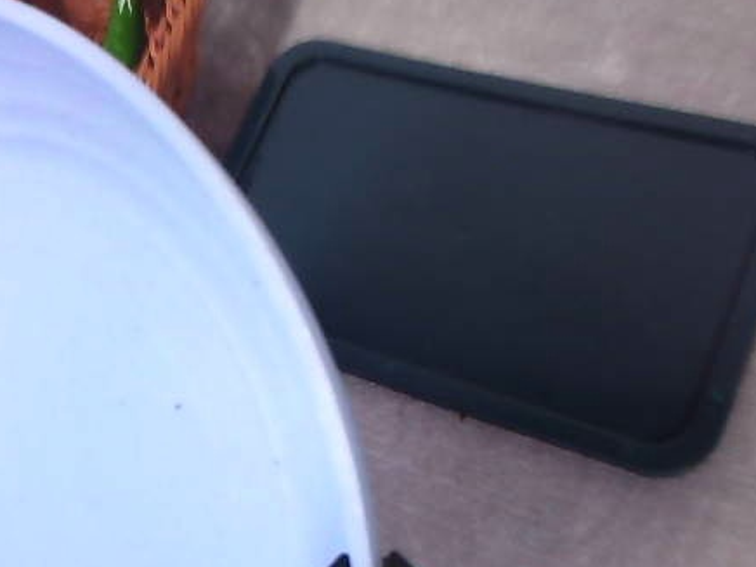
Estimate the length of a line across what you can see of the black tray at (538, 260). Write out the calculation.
Actual size: about 16.4 cm
Opposite edges: (441, 403), (546, 88)
Size in the image = sqrt((546 - 441)^2 + (403 - 88)^2) = 332 px
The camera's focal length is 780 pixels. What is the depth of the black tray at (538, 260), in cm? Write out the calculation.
Depth = focal length * actual size / size in the image = 780 * 16.4 / 332 = 38.5 cm
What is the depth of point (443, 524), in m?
0.34
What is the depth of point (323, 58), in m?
0.42
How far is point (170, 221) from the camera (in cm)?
14.2
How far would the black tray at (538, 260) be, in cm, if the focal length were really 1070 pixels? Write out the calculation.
Depth = focal length * actual size / size in the image = 1070 * 16.4 / 332 = 52.9 cm
